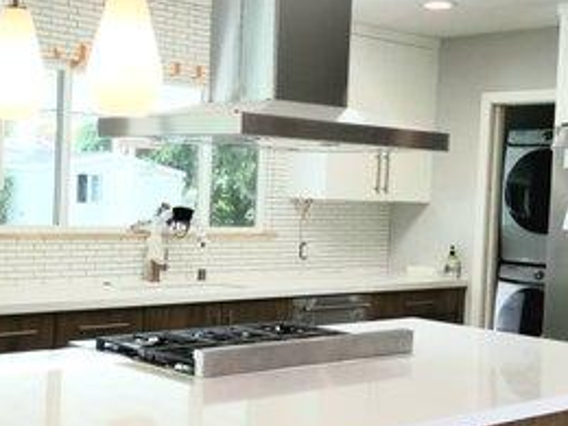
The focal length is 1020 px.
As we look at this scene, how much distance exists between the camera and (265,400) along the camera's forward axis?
2.36 m

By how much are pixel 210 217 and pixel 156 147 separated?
53 cm

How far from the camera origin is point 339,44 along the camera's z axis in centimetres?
319

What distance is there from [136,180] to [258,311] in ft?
3.17

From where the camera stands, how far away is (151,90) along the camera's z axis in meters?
2.23

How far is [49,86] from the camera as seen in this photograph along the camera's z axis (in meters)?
4.83

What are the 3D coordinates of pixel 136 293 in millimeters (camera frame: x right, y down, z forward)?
(-630, 345, 4334)

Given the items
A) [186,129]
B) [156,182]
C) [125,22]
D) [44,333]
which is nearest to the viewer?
[125,22]

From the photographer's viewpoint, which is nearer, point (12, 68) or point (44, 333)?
point (12, 68)

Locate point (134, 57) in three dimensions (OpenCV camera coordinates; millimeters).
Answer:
(-323, -335, 2198)

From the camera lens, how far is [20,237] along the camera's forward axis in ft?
15.3

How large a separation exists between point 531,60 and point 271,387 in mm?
3780

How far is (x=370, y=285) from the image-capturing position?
540 cm

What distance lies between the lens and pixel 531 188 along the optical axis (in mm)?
5726

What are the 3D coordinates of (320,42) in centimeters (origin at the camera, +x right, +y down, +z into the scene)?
(11, -52, 313)

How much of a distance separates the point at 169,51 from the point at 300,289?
1399mm

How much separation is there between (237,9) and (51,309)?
1.54m

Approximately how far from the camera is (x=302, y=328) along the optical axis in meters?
3.18

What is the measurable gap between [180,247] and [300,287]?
2.31ft

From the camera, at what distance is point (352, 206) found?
6286 millimetres

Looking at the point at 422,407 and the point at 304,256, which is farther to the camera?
the point at 304,256

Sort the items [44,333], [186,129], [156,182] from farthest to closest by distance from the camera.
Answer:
1. [156,182]
2. [44,333]
3. [186,129]

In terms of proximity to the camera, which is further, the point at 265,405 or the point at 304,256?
the point at 304,256
